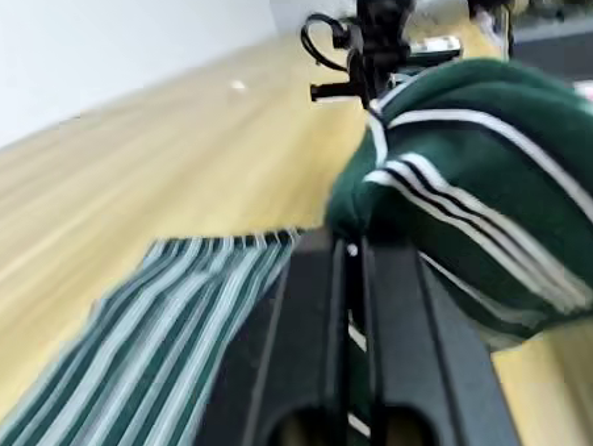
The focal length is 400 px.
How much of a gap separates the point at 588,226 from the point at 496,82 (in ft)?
0.132

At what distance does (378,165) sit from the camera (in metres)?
0.093

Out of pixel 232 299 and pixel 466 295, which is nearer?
pixel 466 295

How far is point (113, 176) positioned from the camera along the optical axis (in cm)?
54.7

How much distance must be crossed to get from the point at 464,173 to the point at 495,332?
0.046 meters

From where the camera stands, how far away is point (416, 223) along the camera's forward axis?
0.093m

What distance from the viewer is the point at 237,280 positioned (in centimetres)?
30.1

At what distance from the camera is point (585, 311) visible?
0.330 ft

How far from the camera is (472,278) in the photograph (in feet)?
0.326

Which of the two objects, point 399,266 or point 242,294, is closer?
point 399,266

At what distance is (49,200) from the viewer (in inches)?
19.93

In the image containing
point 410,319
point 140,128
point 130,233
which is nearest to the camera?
point 410,319

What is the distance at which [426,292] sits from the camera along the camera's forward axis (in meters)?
0.066

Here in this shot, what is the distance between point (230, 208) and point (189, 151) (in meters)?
0.220

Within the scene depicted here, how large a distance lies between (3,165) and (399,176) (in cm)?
79.1

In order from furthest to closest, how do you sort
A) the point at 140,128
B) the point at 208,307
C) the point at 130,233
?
the point at 140,128, the point at 130,233, the point at 208,307

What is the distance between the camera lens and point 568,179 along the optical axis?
0.086m

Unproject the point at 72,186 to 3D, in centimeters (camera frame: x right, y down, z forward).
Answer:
(-29.2, -4.9, 54.1)

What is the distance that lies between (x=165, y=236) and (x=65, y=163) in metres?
0.358

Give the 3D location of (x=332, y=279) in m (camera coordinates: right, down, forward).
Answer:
(0.006, 0.010, 0.071)

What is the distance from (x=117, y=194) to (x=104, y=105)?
0.507 metres

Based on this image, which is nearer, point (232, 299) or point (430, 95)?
point (430, 95)

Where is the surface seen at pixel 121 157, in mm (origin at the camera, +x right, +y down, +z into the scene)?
(-267, -101, 627)
